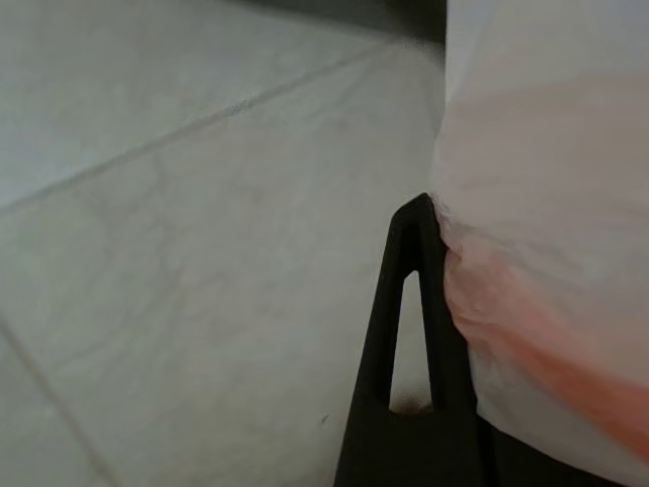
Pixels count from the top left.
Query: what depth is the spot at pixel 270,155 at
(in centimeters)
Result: 42.3
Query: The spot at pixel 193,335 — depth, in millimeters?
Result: 437
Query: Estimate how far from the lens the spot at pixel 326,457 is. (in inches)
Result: 20.8
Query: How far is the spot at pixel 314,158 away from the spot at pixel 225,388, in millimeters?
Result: 170
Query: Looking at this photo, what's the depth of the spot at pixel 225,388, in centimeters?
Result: 46.1
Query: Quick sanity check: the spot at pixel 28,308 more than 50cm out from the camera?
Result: No.
